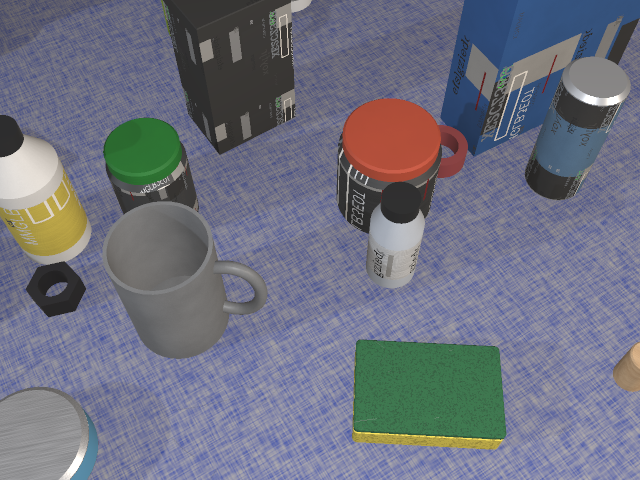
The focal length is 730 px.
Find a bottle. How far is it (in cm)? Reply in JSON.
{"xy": [395, 236], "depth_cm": 55.8}
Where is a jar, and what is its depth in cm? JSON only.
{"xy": [148, 165], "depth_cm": 57.0}
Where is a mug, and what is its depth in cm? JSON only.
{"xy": [165, 261], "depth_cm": 59.9}
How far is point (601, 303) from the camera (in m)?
0.614
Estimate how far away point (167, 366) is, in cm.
58.4
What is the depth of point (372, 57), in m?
0.771
